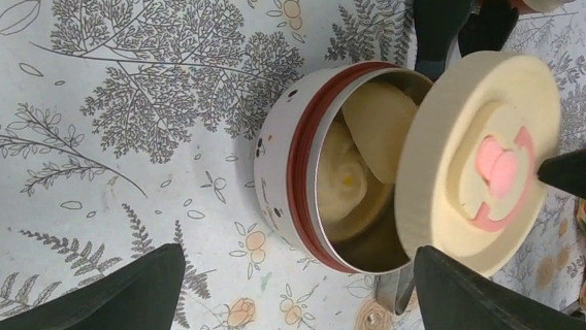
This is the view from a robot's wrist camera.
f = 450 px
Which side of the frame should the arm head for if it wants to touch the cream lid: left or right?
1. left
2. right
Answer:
2.
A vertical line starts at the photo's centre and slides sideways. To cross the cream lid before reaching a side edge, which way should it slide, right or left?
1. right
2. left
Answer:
1.
